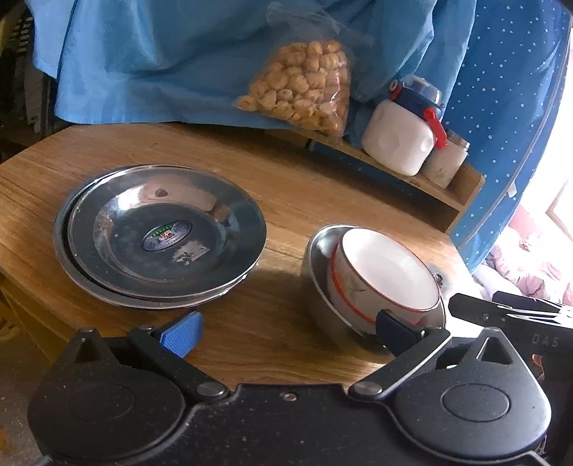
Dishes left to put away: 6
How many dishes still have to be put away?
There are 6 dishes left to put away.
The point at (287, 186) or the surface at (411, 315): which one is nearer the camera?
the surface at (411, 315)
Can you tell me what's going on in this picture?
A black gripper is in front of a wooden table holding metal plates and nested bowls, with a bag of round brown items and white containers on a ledge behind, near blue fabric.
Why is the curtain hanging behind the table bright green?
The curtain behind the table is actually blue, not green.
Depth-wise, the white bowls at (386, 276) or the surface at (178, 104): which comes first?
the white bowls at (386, 276)
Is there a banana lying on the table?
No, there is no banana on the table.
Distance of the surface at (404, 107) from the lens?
about 34.1 cm
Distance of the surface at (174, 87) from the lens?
about 37.1 cm
